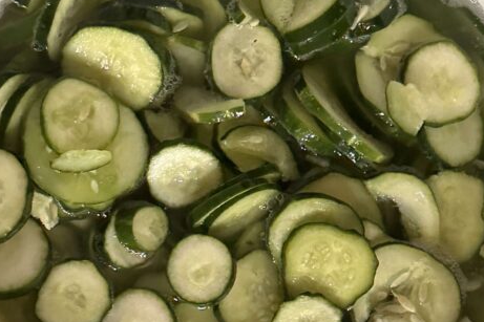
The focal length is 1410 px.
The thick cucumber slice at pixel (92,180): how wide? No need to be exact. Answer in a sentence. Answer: It measures about 0.05 m.
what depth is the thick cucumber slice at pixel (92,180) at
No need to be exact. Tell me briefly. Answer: Maybe 0.63 m.
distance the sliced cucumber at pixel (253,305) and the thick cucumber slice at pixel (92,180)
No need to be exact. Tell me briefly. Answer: Close to 0.09 m.
